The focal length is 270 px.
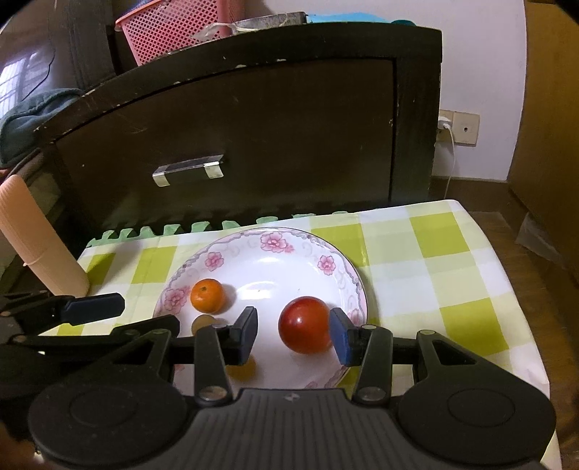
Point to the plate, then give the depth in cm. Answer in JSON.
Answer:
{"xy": [279, 253], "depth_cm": 26.9}

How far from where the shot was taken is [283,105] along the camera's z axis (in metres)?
0.24

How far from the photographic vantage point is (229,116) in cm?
24.8

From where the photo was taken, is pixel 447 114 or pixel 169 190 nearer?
pixel 169 190

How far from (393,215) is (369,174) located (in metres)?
0.06

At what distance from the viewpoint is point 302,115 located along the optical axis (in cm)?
24.3

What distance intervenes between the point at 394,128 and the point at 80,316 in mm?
321

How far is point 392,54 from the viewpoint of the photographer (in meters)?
0.18

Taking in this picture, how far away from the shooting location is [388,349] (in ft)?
0.26

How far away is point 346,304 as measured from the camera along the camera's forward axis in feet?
0.70

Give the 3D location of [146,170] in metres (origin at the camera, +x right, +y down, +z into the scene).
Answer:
(-0.186, -0.103, 0.298)

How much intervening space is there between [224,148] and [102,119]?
0.17m

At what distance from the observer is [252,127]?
0.839ft

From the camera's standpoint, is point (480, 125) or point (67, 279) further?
point (480, 125)

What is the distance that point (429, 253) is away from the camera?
0.25 meters

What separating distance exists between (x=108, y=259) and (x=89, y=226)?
0.11 meters

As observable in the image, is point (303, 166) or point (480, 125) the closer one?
point (303, 166)

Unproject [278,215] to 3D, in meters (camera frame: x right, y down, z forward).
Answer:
(-0.017, -0.044, 0.335)
